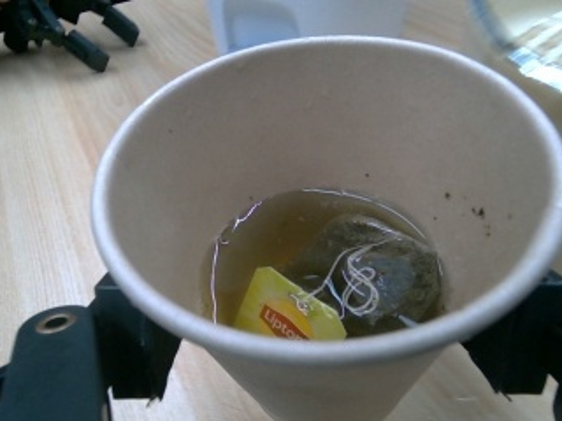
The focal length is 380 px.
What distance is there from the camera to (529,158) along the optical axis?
6.6 centimetres

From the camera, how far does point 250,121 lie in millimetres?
98

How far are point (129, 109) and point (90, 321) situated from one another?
0.31m

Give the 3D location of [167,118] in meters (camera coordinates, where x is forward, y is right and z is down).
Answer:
(0.082, -0.024, -0.020)

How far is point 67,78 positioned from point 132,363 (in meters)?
0.40

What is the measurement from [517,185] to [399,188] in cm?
4.1

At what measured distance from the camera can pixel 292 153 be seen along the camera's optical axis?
11.3 cm

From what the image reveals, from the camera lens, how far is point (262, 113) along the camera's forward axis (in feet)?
0.32

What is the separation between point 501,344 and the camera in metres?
0.07

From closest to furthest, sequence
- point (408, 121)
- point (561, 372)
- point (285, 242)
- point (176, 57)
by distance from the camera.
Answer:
1. point (561, 372)
2. point (408, 121)
3. point (285, 242)
4. point (176, 57)

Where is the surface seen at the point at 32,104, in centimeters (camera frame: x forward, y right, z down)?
(35.5, -23.3, -10.0)

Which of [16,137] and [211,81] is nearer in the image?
[211,81]

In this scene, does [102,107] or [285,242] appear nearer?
[285,242]

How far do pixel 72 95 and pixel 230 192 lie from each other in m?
0.33

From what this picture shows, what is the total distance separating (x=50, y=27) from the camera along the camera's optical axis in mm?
357

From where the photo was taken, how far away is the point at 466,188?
0.09 metres

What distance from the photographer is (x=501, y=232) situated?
74mm

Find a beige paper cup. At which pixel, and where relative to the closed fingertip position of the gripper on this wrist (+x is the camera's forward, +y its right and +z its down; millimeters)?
[331,114], offset (-11, 5, -32)
